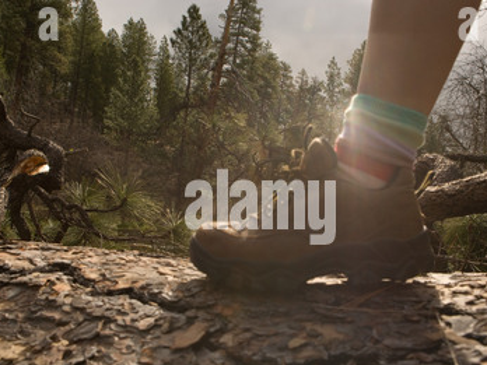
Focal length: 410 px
please estimate depth for the ankle sock located at [379, 139]
a) 153 mm
b) 275 mm
c) 493 mm
d) 884 mm
c) 493 mm
How far is the point at [109, 333] to the hiking boot located at [356, 242]?
a) 158 mm
b) 290 mm
c) 975 mm
d) 532 mm
b) 290 mm
What's the camera's distance to the boot sole located at [322, 265]?
a) 282 mm
b) 484 mm
c) 1425 mm
d) 830 mm
b) 484 mm
distance the ankle sock located at [379, 139] and the sock cuff located at [388, 112]
a) 65 mm
b) 16 mm
c) 128 mm
d) 33 mm
d) 33 mm
